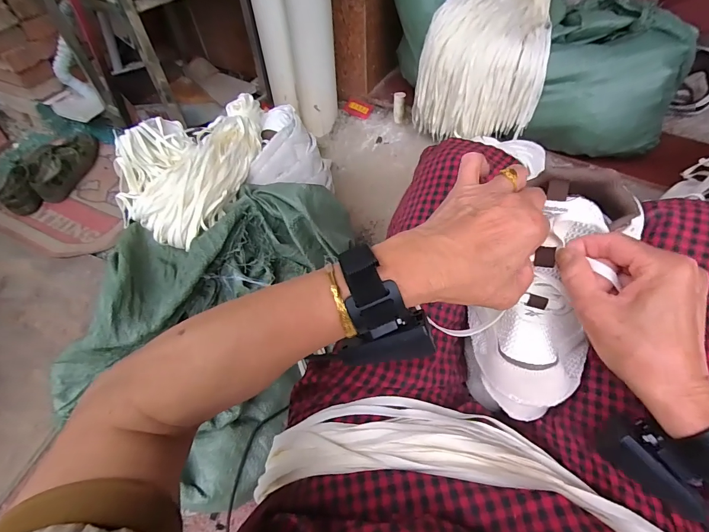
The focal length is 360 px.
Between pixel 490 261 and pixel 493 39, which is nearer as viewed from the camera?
pixel 490 261

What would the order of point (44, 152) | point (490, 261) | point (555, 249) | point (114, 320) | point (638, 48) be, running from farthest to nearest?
point (44, 152) → point (638, 48) → point (114, 320) → point (555, 249) → point (490, 261)

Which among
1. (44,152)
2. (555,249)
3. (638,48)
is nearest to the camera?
(555,249)

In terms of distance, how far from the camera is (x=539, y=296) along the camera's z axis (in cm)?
31.3

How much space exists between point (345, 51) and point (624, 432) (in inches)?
41.51

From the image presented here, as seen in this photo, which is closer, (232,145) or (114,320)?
(114,320)

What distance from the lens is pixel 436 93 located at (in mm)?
842

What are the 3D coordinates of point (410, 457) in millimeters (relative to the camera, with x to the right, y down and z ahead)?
(43, 145, 276)

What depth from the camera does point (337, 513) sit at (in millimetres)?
254

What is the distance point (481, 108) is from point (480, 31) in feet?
0.481

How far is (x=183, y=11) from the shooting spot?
1.174m

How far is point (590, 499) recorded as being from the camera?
25.7 cm

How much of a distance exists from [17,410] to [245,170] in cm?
72.1

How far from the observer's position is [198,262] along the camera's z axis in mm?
562

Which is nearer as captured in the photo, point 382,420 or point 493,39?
point 382,420

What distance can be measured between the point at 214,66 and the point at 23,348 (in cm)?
104.7

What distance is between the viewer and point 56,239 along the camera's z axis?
1.040 metres

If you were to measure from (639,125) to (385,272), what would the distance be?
81.2 centimetres

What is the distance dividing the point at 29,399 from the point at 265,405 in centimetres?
58.8

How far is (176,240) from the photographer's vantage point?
63.9cm

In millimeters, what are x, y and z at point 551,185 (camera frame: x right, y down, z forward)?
(173, -70, 318)

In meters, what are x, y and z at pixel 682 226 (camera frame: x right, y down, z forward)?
(0.285, -0.035, 0.316)

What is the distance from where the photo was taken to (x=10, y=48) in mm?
1067
